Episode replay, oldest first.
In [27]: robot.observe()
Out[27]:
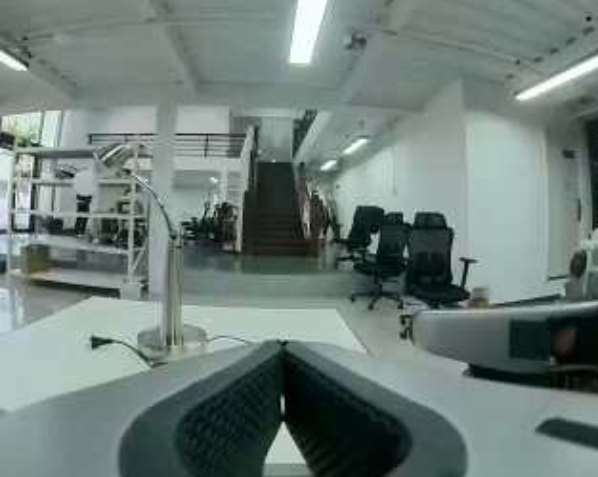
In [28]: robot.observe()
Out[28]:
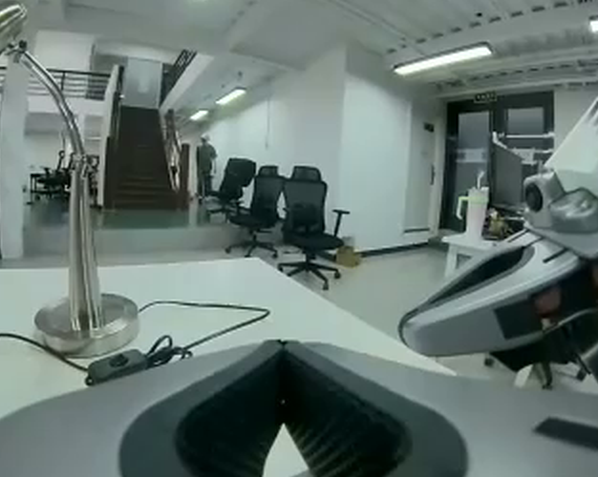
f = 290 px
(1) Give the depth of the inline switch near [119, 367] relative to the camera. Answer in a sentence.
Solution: The inline switch near [119, 367] lies at roughly 0.25 m from the camera.
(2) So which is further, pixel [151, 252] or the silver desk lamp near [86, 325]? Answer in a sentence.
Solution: Between the silver desk lamp near [86, 325] and pixel [151, 252], the one that lies farther from the camera is pixel [151, 252].
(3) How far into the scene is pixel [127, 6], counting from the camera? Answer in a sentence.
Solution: Looking through the camera, pixel [127, 6] is about 2.19 m away.
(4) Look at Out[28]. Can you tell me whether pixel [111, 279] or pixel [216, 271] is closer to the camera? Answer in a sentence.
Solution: Of pixel [111, 279] and pixel [216, 271], the lower depth value goes to pixel [111, 279].
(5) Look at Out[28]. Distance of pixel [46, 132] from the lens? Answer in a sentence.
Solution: Pixel [46, 132] sits 3.57 m from the camera.
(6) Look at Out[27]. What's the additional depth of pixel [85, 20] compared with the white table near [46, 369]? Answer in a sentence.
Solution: The difference in camera distance, pixel [85, 20] minus the white table near [46, 369], is 1.38 m.
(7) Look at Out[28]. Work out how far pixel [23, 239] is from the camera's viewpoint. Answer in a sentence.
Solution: Pixel [23, 239] is at a depth of 2.55 m.
